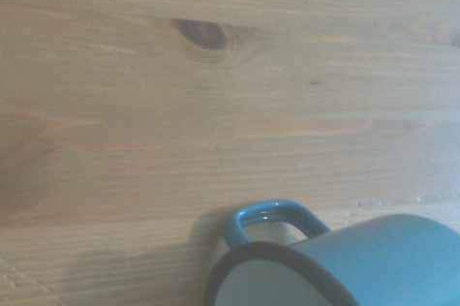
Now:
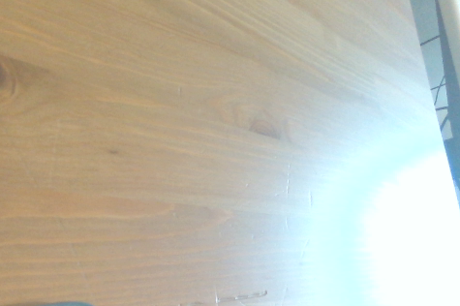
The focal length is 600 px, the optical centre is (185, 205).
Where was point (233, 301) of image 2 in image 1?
[437, 199]
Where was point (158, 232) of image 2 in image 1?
[358, 144]
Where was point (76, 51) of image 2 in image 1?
[278, 8]
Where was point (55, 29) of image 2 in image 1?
out of view
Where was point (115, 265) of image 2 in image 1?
[321, 170]
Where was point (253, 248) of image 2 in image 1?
[457, 153]
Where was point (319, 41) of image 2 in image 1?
out of view
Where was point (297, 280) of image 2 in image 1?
out of view
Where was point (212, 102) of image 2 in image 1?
[408, 26]
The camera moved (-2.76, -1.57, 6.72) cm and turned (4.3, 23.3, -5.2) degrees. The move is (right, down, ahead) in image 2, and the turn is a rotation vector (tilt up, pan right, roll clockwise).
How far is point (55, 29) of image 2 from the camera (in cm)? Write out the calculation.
Match in image 1: out of view, so can't triangulate
Depth by eye: about 22.3 cm
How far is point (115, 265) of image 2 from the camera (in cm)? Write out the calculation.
Match in image 1: (321, 170)
Lens distortion: small
Without the rotation = (321, 170) rotated by (-4.3, -23.3, 5.2) degrees = (74, 217)
Parallax in y = 217 - 265 = -48 px
Pixels from centre = 217 - 205 = 12 px
Depth = (focal length * move down - pixels from centre * move ahead) / parallax = (600 * (-1.57) - 12 * 6.72) / (-48) = (-942 - 80.64) / (-48) = -1022.64 / (-48) = 21.3 cm
